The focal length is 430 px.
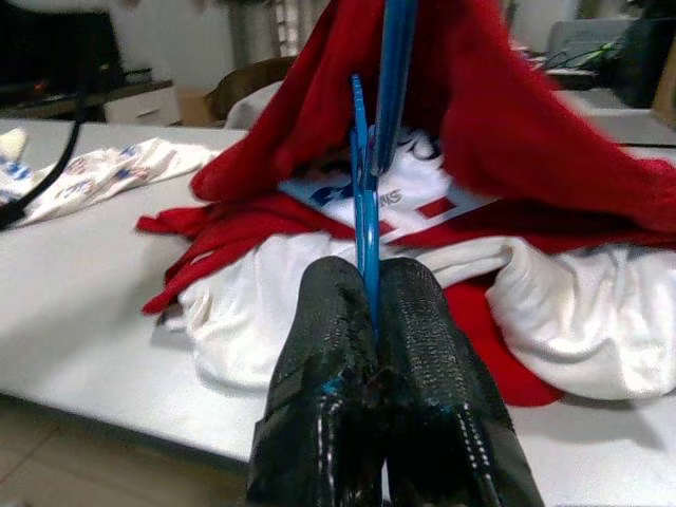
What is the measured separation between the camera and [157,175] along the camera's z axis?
1.953ft

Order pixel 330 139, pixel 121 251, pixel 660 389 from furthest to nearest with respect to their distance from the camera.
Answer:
1. pixel 121 251
2. pixel 330 139
3. pixel 660 389

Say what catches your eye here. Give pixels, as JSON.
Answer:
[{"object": "blue hanger", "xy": [376, 157]}]

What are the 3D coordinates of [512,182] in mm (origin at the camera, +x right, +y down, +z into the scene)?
(97, -40, 239)

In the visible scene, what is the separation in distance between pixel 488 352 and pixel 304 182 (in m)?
0.17

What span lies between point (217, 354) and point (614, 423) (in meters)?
0.23

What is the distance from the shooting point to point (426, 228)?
28.3cm

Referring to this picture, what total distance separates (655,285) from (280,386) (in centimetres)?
25.8

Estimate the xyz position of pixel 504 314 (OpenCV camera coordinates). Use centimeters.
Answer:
(9.1, 3.4, 23.8)

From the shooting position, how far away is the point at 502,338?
0.25 metres

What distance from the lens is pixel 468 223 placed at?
0.28 m

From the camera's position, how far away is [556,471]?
0.677 ft

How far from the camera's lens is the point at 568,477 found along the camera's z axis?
0.668 feet

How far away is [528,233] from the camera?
0.26 m

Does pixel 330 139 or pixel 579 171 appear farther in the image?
pixel 330 139

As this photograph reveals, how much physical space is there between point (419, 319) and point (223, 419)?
19.8 centimetres

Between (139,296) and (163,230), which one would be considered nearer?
(139,296)

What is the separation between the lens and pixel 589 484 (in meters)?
0.20
